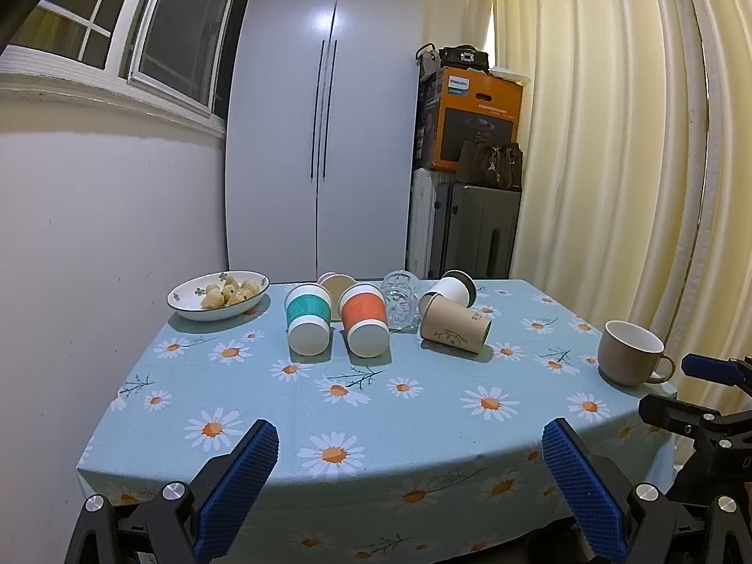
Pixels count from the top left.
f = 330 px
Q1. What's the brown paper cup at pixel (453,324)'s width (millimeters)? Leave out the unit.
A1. 57

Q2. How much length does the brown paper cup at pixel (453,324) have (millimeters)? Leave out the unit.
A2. 92

